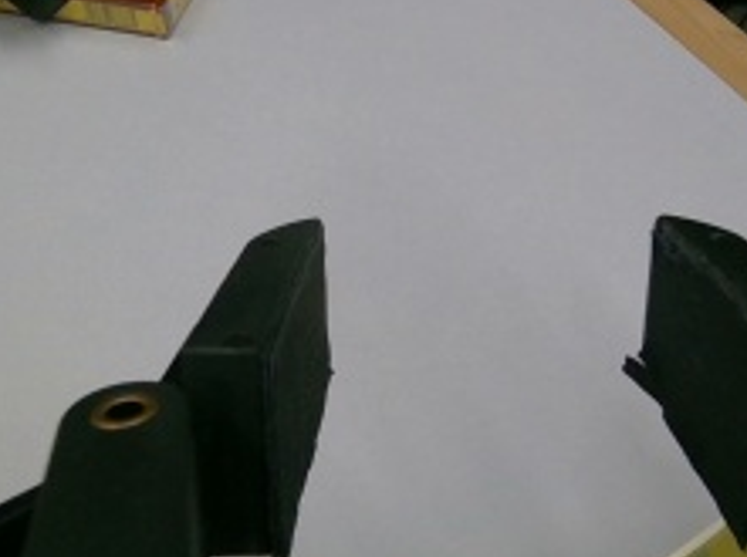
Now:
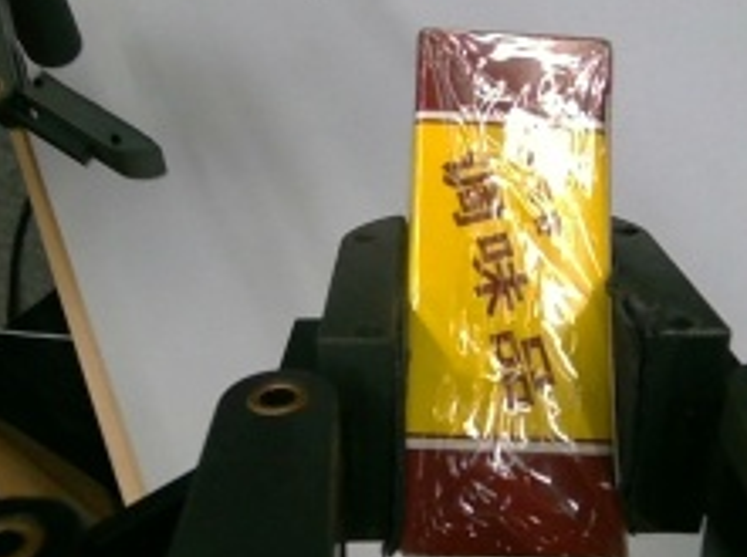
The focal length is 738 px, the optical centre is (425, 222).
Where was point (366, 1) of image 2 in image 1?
[140, 71]
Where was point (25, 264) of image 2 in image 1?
out of view
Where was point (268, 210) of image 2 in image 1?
out of view
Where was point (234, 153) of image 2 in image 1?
out of view
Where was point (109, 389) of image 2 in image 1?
out of view
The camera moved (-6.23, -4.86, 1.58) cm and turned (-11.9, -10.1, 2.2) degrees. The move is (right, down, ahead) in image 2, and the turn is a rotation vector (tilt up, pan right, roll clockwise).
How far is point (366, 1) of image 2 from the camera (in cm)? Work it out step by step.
Same point in image 1: (140, 71)
Lens distortion: small
Corrected for the turn = (140, 71) rotated by (11.9, 10.1, -2.2) degrees = (260, -77)
Disparity in x = 260 - 366 = -106 px
Pixels from centre = 260 - 425 = -165 px
Depth = (focal length · move right - pixels from centre · move ahead) / disparity = (738 · (-6.23) - (-165) · 1.58) / (-106) = (-4597.74 - (-260.7)) / (-106) = -4337.04 / (-106) = 40.9 cm
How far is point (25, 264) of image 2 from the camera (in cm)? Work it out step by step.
Same point in image 1: out of view, so can't triangulate
Depth ≈ 110.6 cm
